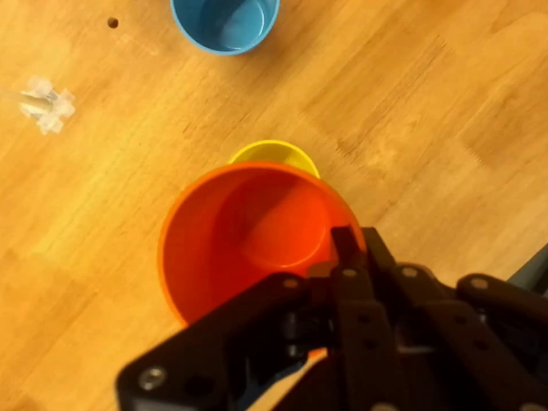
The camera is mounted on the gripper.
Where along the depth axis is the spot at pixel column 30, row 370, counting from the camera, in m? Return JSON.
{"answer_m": 0.46}
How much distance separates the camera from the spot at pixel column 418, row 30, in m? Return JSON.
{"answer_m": 0.37}
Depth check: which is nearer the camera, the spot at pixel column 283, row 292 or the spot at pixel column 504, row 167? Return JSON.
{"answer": "spot at pixel column 283, row 292"}
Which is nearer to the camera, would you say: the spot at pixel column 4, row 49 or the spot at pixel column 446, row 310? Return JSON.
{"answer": "spot at pixel column 446, row 310"}
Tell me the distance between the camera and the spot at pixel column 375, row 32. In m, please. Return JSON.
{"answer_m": 0.38}
